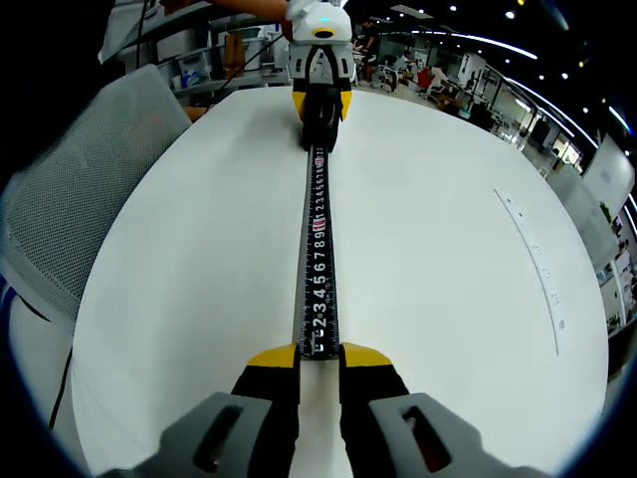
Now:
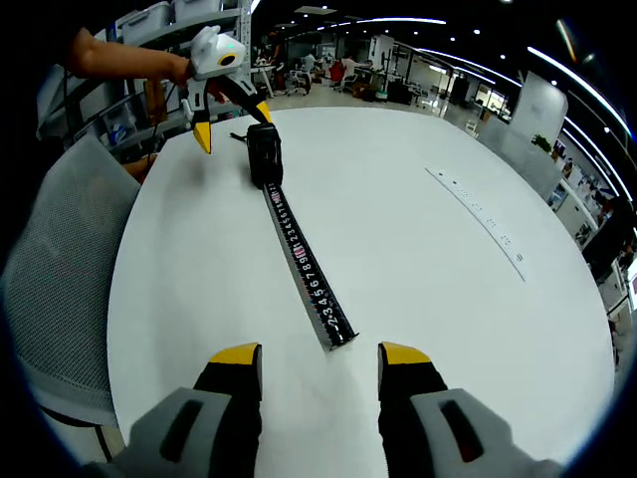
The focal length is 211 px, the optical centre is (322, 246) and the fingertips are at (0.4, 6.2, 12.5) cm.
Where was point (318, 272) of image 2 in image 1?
[330, 254]
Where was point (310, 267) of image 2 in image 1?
[323, 245]
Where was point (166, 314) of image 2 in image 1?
[165, 253]
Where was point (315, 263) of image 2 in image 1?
[330, 242]
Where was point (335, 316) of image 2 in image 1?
[326, 317]
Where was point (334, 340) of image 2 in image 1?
[308, 348]
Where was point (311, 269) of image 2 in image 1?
[323, 248]
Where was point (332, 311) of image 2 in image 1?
[326, 309]
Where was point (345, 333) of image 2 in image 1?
[328, 344]
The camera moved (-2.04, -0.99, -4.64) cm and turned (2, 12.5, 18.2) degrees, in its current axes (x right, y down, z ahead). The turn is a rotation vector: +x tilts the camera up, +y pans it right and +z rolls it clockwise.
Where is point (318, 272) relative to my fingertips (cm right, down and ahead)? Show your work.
Same point in image 1: (330, 254)
Lens distortion: small
With the camera's turn undone = (330, 254) rotated by (-2, -12.5, -18.2) degrees = (288, 266)
Parallax in x = 288 - 318 = -30 px
Pixels from centre = 288 - 322 = -34 px
Depth = (focal length × move right - pixels from centre × move ahead) / parallax = (211 × (-2.04) - (-34) × (-4.64)) / (-30) = (-430.44 - 157.76) / (-30) = -588.2 / (-30) = 19.6 cm
Right of the camera = (x - centre x) × depth / focal length = (318 - 322) × 19.6 / 211 = -0.4 cm
Down from the camera = (y - centre y) × depth / focal length = (272 - 246) × 19.6 / 211 = 2.4 cm
From the fingertips = (right, down, depth) - fingertips = (-0.4, 2.4, 19.6) - (0.4, 6.2, 12.5) = (-0.8, -3.8, 7.1) cm
Between the fingers? no
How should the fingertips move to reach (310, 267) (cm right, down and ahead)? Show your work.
Same point in image 1: (323, 245)
Lens distortion: small
With the camera's turn undone = (323, 245) rotated by (-2, -12.5, -18.2) degrees = (278, 259)
Parallax in x = 278 - 310 = -32 px
Pixels from centre = 278 - 322 = -44 px
Depth = (focal length × move right - pixels from centre × move ahead) / parallax = (211 × (-2.04) - (-44) × (-4.64)) / (-32) = (-430.44 - 204.16) / (-32) = -634.6 / (-32) = 19.8 cm
Right of the camera = (x - centre x) × depth / focal length = (310 - 322) × 19.8 / 211 = -1.1 cm
Down from the camera = (y - centre y) × depth / focal length = (267 - 246) × 19.8 / 211 = 2.0 cm
From the fingertips = (right, down, depth) - fingertips = (-1.1, 2.0, 19.8) - (0.4, 6.2, 12.5) = (-1.5, -4.2, 7.3) cm
Between the fingers? no
